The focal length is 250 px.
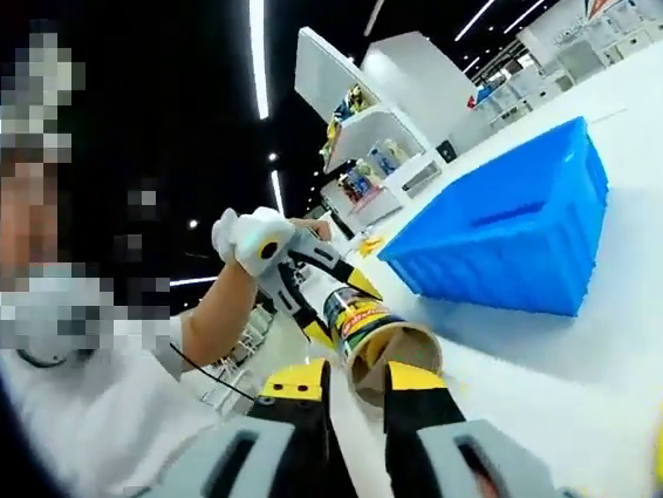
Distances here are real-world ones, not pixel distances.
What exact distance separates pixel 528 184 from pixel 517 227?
17.8 centimetres

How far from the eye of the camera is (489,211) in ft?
0.92

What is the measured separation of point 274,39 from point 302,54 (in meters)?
1.13

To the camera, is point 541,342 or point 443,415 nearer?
point 443,415

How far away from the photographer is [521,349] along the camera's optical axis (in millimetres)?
109

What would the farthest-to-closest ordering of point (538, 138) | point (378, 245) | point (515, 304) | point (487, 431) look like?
1. point (378, 245)
2. point (538, 138)
3. point (515, 304)
4. point (487, 431)

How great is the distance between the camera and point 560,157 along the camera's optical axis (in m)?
0.15

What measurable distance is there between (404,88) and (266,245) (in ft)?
10.29

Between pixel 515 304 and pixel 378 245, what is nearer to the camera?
pixel 515 304

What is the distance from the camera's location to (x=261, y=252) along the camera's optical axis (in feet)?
0.85

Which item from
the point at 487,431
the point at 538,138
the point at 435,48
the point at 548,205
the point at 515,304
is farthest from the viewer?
the point at 435,48

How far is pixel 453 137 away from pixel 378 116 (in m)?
1.81

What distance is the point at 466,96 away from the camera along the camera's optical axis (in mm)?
2424

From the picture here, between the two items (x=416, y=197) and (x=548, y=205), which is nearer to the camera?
(x=548, y=205)

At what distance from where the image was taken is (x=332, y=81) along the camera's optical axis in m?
1.36

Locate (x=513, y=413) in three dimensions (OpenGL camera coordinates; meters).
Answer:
(0.090, -0.087, -0.080)

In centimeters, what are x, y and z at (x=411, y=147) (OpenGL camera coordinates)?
(43.5, 56.9, -123.7)

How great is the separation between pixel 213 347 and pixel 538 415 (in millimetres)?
441

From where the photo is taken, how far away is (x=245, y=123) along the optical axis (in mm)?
2966

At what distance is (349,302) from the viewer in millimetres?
246

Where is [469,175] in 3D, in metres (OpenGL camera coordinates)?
(0.177, 0.097, -0.276)

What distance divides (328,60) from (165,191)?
9.443 feet

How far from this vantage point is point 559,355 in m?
0.08
